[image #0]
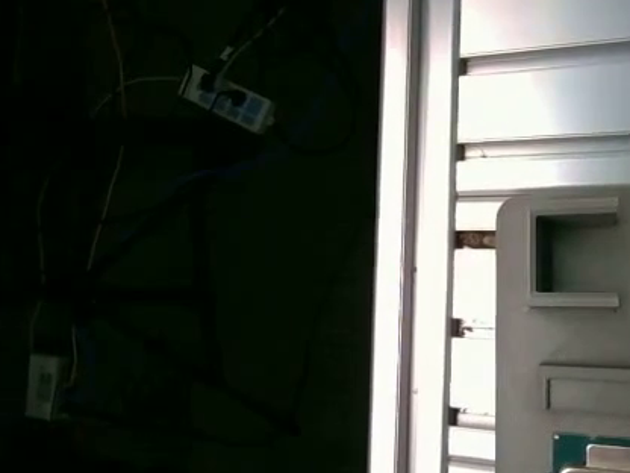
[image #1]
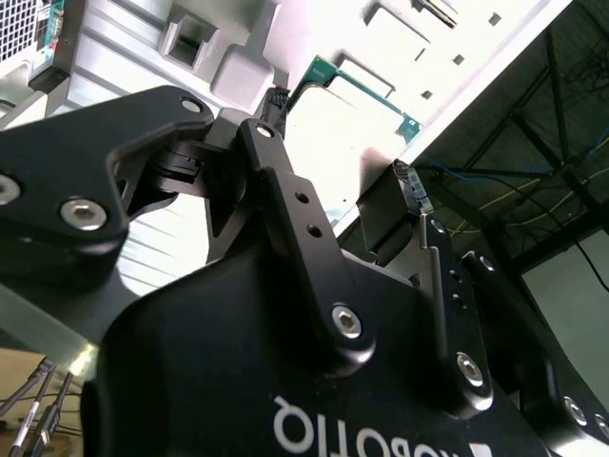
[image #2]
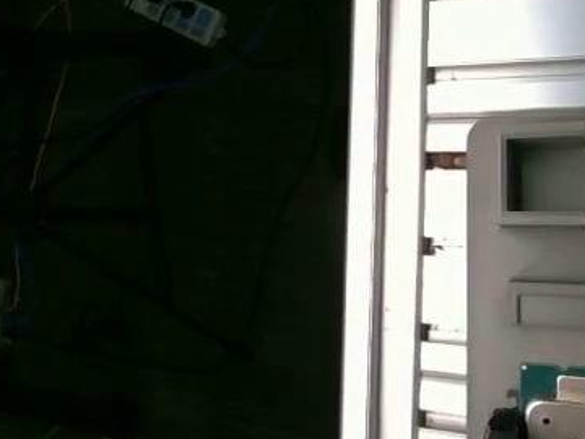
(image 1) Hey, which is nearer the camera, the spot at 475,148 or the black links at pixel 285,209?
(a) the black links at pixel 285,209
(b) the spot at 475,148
(a)
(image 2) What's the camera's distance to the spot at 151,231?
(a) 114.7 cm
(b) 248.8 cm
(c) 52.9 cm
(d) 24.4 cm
(a)
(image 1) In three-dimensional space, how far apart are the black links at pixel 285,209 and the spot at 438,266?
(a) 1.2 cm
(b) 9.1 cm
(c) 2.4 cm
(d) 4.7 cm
(d)
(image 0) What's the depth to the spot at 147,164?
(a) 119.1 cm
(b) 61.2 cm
(a)
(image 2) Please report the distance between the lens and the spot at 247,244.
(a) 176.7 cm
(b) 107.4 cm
(b)
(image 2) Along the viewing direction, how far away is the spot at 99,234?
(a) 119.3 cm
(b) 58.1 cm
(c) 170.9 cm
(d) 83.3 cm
(a)
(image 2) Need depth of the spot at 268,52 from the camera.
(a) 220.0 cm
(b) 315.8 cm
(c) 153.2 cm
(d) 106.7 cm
(d)
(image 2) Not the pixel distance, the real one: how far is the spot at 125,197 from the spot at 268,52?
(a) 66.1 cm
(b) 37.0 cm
(b)
